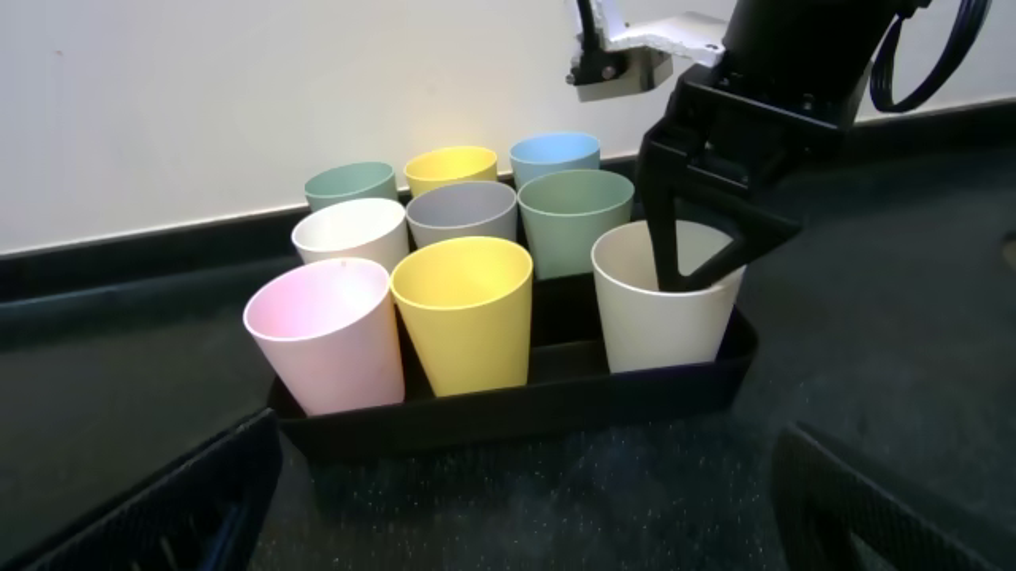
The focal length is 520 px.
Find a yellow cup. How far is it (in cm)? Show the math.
Location: (464, 278)
Opposite edges: (457, 238), (477, 390)
Apparent size = sqrt((477 - 457)**2 + (390 - 238)**2) = 153 px
Physical size ~ 9.2 cm
Depth = focal length * physical size / apparent size = 520 * 9.2 / 153 = 31.3 cm
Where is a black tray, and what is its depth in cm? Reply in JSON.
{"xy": [577, 397], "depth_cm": 28.0}
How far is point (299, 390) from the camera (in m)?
0.27
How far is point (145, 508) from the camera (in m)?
0.07
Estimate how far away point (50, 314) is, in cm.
49.9
